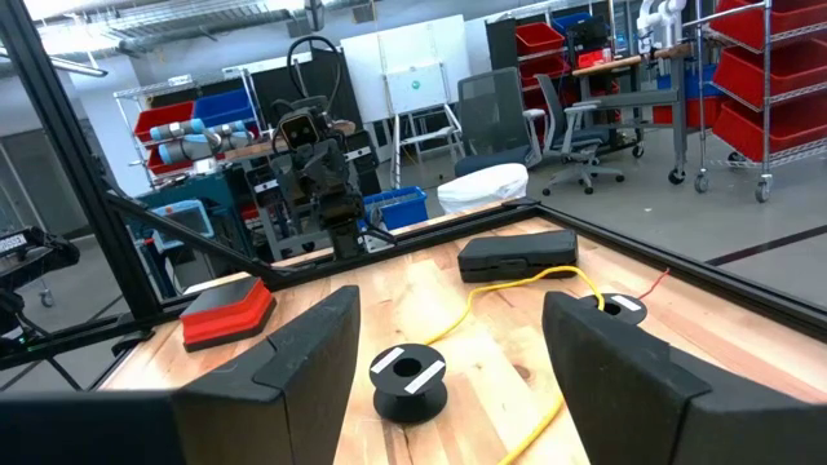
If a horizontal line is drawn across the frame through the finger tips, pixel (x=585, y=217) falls above it.
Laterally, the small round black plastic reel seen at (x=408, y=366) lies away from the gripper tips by 18 mm to the left.
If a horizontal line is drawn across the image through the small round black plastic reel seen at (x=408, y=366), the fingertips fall above it.
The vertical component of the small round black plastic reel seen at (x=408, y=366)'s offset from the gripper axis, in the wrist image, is 189 mm down.
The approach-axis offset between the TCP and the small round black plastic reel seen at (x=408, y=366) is 217 mm.
